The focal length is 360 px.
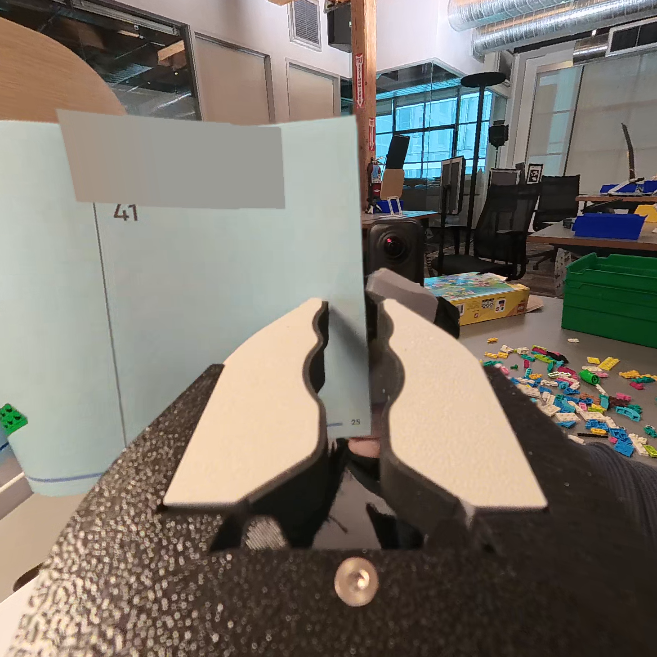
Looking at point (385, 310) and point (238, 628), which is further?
point (385, 310)

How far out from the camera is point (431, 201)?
4720 mm

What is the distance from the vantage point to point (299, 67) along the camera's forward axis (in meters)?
4.496

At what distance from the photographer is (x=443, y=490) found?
0.209ft

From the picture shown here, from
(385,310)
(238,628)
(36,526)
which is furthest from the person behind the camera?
(36,526)

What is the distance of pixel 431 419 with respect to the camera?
7.7 centimetres

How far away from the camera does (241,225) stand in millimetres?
135

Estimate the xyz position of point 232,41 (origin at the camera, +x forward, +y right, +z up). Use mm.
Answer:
(3827, -961, 2963)

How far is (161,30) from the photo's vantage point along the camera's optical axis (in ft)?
11.324

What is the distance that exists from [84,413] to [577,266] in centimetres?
86.0

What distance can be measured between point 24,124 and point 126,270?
5.7 centimetres

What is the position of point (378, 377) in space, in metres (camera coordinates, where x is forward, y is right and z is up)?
(0.161, 0.024, -0.022)

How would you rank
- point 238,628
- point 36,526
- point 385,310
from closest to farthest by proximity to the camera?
point 238,628 → point 385,310 → point 36,526

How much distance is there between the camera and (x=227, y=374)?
0.093 meters

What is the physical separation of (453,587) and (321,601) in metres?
0.018

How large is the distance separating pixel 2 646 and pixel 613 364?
2.483ft

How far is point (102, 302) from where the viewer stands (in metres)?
0.140

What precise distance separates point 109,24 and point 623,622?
447.8 centimetres

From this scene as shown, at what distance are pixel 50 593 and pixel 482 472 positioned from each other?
7.0 cm

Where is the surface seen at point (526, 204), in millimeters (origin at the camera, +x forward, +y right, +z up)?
(2448, 1408, 869)

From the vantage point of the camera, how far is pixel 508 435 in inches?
2.87
